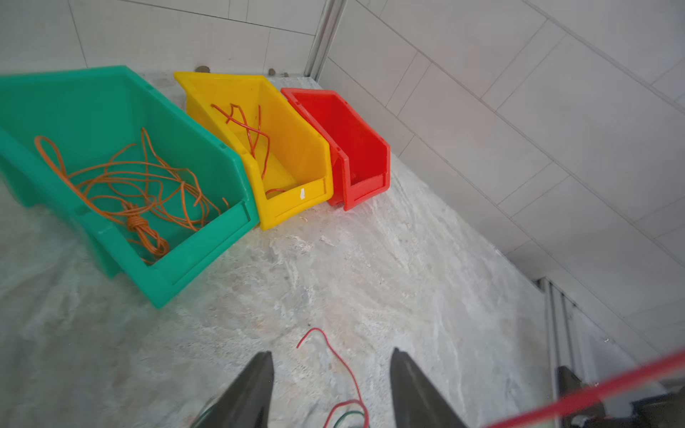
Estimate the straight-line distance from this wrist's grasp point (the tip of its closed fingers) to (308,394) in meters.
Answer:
0.14

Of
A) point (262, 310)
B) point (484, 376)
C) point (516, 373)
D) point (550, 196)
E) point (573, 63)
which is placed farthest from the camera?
point (550, 196)

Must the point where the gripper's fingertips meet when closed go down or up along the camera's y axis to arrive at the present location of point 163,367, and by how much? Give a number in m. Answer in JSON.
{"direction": "down", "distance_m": 0.048}

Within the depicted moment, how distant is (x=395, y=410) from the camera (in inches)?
3.40

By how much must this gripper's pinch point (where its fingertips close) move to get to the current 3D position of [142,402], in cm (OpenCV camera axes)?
(-13.0, 6.3, 6.7)

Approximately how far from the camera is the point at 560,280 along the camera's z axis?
0.51 m

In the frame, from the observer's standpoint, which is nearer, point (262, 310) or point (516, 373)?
point (262, 310)

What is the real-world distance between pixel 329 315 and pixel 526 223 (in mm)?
488

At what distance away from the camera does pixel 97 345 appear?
0.553ft

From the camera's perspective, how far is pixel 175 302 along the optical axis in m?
0.20

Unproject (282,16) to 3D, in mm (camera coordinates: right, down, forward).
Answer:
(-102, -387, 475)

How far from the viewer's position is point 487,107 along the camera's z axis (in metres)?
0.46

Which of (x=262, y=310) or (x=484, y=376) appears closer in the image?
(x=262, y=310)

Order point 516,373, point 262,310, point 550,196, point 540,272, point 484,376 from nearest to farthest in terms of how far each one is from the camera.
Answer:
point 262,310
point 484,376
point 516,373
point 550,196
point 540,272

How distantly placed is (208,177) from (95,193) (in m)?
0.10

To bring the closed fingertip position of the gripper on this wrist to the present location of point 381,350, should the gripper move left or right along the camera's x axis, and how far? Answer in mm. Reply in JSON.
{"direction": "right", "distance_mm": 53}

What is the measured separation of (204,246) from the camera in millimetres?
201

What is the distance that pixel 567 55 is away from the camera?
38.2 cm

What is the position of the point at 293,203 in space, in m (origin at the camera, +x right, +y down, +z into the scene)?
(-0.046, -0.022, 0.275)

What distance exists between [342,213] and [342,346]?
0.17m

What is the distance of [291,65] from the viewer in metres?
0.57

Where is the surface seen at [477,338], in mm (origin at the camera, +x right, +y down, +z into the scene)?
(202, 149, 333)

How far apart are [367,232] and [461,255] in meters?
0.20

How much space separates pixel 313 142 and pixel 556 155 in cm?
45.3

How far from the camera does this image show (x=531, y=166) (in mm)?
460

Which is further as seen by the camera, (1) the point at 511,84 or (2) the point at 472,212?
(2) the point at 472,212

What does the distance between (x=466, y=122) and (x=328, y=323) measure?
0.47 meters
